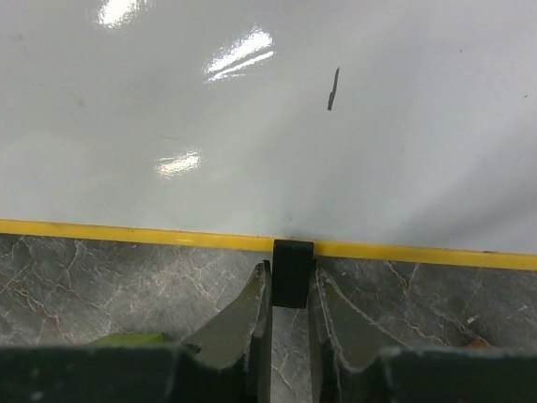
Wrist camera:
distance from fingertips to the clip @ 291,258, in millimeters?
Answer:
Distance is 12 millimeters.
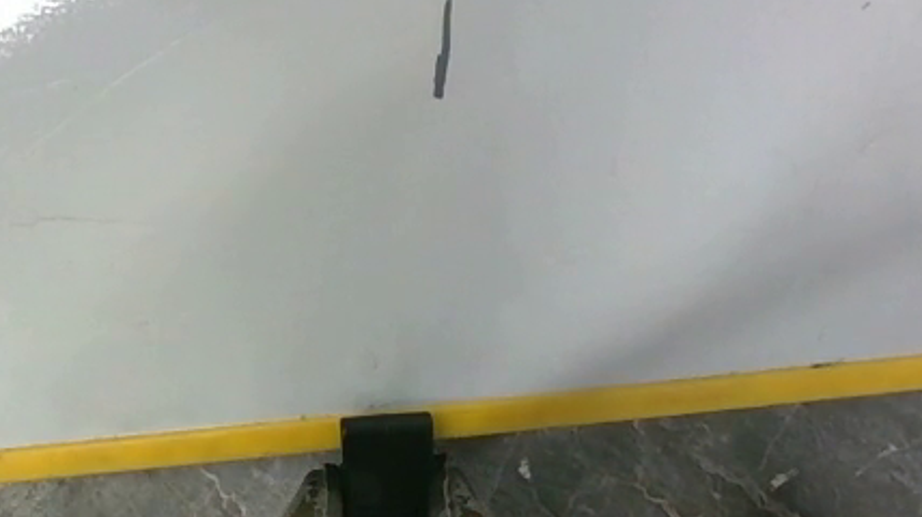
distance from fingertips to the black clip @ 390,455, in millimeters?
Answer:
Distance is 8 millimeters.
